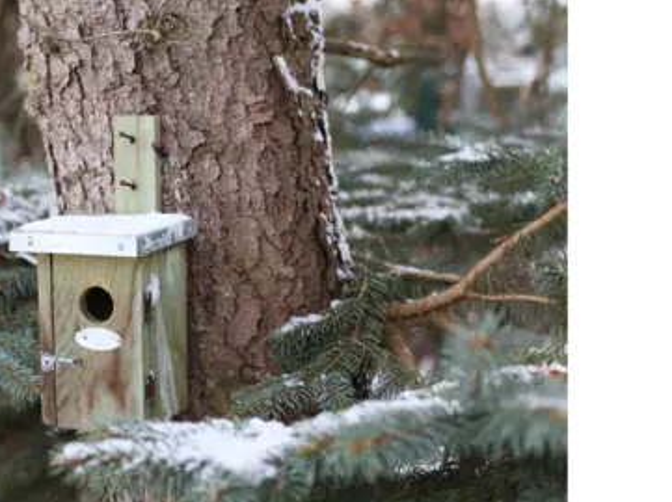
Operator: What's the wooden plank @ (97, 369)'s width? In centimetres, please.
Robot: 11.1
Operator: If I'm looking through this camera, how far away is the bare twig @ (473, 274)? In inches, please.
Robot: 85.7
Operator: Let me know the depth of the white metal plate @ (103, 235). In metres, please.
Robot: 1.994
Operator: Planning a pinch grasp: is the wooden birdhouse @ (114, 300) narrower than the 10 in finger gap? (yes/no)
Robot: Yes
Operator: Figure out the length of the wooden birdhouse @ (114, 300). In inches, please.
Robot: 16.0
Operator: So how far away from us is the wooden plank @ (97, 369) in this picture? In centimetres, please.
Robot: 205.0
